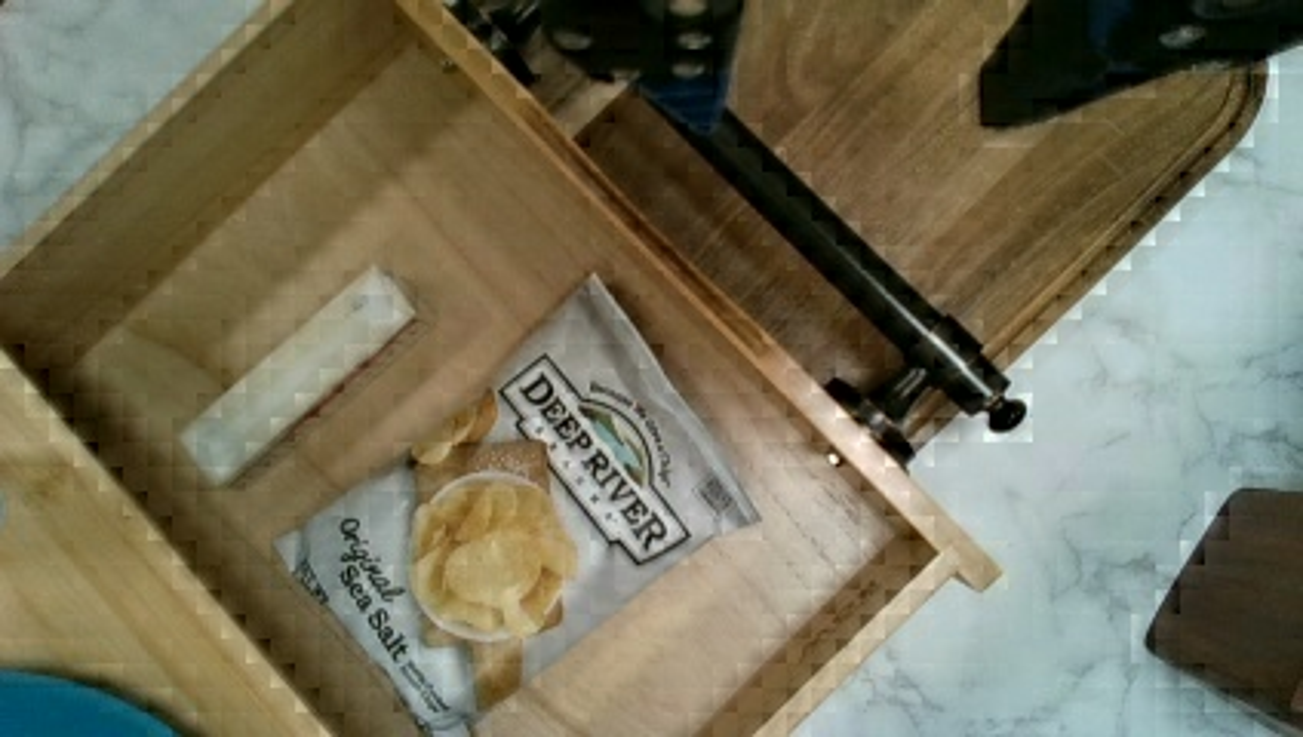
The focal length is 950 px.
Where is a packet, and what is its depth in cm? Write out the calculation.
Pixel: (643, 495)
Endpoints: (369, 654), (678, 396)
Apparent span = sqrt((678 - 369)^2 + (654 - 396)^2) = 403 px
Real span: about 16.8 cm
Distance = focal length * real span / apparent span = 950 * 16.8 / 403 = 39.6 cm
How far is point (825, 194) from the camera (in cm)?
45.5
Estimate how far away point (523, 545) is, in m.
0.40
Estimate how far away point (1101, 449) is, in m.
0.45
